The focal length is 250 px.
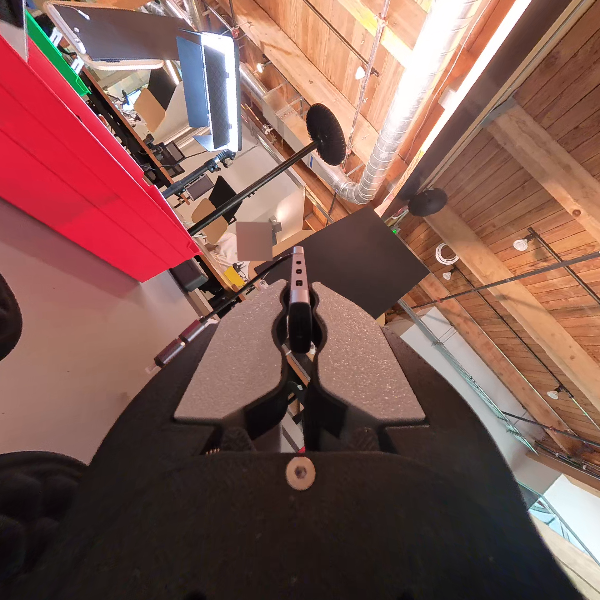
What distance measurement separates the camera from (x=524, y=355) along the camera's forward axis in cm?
381.3

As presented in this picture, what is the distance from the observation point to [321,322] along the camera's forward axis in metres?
0.098

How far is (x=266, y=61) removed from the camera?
4108mm

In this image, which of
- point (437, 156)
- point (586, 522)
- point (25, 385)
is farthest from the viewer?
point (586, 522)

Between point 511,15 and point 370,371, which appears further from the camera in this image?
point 511,15

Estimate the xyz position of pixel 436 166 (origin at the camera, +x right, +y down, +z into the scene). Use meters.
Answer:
(1.312, -1.291, 2.427)

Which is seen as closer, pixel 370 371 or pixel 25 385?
pixel 370 371

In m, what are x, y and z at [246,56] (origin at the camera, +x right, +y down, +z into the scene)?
(-0.950, -4.311, 4.460)

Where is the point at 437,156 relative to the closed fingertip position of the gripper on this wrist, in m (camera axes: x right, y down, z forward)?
(1.137, -1.180, 1.944)

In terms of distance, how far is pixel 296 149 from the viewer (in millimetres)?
3765

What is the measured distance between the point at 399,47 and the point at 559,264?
2.288 m

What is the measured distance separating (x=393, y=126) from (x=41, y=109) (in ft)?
8.527

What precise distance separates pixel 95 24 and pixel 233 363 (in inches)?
52.47

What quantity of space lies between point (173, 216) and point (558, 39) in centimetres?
275.0

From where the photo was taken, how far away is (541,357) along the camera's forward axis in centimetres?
355.5

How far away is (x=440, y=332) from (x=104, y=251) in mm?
5395

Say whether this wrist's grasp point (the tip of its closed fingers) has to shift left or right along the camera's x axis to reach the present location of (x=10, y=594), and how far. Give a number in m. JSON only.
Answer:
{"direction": "left", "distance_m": 0.089}

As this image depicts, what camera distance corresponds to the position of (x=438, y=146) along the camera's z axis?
184.0 cm

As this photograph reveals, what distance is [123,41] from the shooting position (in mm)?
824

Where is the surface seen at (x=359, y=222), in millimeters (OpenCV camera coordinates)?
(179, -236, 761)

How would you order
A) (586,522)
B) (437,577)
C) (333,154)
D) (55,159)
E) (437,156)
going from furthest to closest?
(586,522) > (437,156) > (333,154) > (55,159) > (437,577)

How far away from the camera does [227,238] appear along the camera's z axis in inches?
97.75

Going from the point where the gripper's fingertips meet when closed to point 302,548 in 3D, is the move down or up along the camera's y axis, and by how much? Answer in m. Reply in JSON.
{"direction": "down", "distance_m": 0.048}

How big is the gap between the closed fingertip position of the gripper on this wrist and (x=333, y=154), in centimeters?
197.0

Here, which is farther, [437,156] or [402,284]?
[437,156]

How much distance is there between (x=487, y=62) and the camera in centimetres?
116.7

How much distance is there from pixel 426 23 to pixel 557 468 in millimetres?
6018
